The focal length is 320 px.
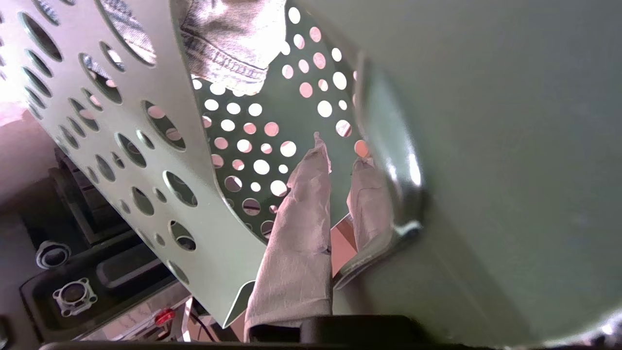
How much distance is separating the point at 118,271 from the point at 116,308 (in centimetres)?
3.7

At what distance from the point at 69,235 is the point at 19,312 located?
0.084m

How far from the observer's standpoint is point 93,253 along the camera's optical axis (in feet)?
1.107

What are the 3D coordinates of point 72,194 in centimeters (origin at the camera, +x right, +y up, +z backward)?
(-28.6, -1.7, -37.7)

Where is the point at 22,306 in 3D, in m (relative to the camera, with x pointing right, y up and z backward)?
(-0.270, -0.119, -0.295)

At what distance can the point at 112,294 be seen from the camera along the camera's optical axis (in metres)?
0.320

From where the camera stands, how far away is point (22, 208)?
363mm

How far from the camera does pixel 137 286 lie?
0.335 meters

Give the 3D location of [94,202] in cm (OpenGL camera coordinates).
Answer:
(-26.0, -2.7, -37.8)

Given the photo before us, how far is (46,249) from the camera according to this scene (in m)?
0.326

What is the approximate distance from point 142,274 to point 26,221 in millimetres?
147

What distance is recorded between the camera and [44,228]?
0.349 meters

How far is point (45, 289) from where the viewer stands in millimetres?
308

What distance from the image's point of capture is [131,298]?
32.5 centimetres

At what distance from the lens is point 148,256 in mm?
354

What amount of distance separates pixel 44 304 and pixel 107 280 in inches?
2.09
